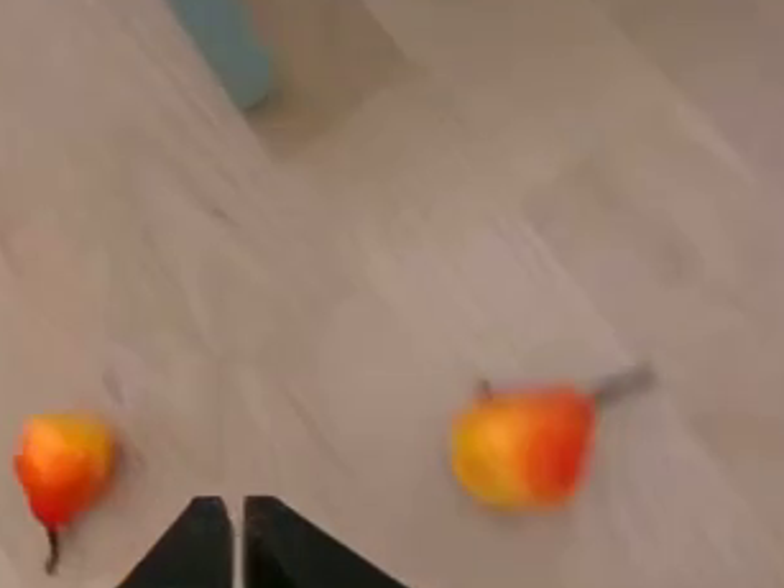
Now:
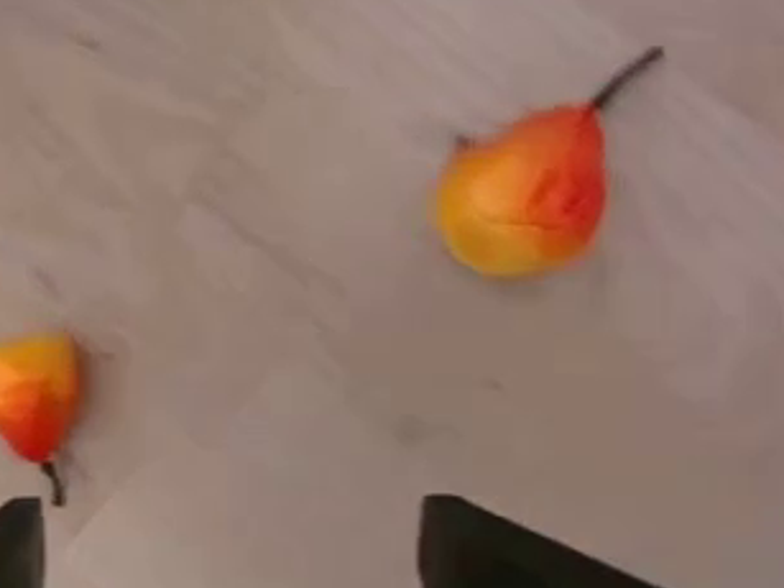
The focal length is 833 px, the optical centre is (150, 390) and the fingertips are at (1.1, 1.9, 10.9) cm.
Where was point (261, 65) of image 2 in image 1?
[347, 277]
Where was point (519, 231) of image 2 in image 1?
[512, 471]
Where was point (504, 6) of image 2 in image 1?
[545, 299]
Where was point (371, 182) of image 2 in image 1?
[405, 396]
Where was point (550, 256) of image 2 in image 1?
[529, 499]
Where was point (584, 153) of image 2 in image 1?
[576, 429]
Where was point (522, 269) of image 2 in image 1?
[505, 503]
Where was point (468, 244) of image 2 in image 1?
[470, 469]
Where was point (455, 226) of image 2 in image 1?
[464, 452]
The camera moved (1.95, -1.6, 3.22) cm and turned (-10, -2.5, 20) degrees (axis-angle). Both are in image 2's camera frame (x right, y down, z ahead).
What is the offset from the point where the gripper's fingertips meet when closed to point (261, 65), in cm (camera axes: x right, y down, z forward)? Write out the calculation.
In image 1: (347, 277)
Lens distortion: small
Corrected for the turn = (347, 277) rotated by (10, 2.5, -20) degrees = (316, 53)
Disparity in x = 316 - 261 = 55 px
Pixels from centre = 316 - 150 = 166 px
Depth = (focal length · move right - pixels from centre · move ahead) / disparity = (833 · 1.95 - 166 · 3.22) / 55 = (1624.35 - 534.52) / 55 = 1089.83 / 55 = 19.8 cm
Right of the camera = (x - centre x) · depth / focal length = (261 - 150) · 19.8 / 833 = 2.6 cm
Down from the camera = (y - centre y) · depth / focal length = (65 - 390) · 19.8 / 833 = -7.7 cm
From the fingertips = (right, down, depth) - fingertips = (2.6, -7.7, 19.8) - (1.1, 1.9, 10.9) = (1.5, -9.6, 8.9) cm
Would the fingertips close on that exact spot? no
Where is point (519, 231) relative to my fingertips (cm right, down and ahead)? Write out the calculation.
In image 1: (512, 471)
Lens distortion: small
Corrected for the turn = (512, 471) rotated by (10, 2.5, -20) degrees = (540, 189)
Disparity in y = 189 - 231 = -42 px
Pixels from centre = 189 - 390 = -201 px
Depth = (focal length · move down - pixels from centre · move ahead) / disparity = (833 · (-1.6) - (-201) · 3.22) / (-42) = (-1332.8 - (-647.22)) / (-42) = -685.58 / (-42) = 16.3 cm
Right of the camera = (x - centre x) · depth / focal length = (519 - 150) · 16.3 / 833 = 7.2 cm
Down from the camera = (y - centre y) · depth / focal length = (231 - 390) · 16.3 / 833 = -3.1 cm
From the fingertips = (right, down, depth) - fingertips = (7.2, -3.1, 16.3) - (1.1, 1.9, 10.9) = (6.1, -5.0, 5.4) cm
Would the fingertips close on that exact spot? no
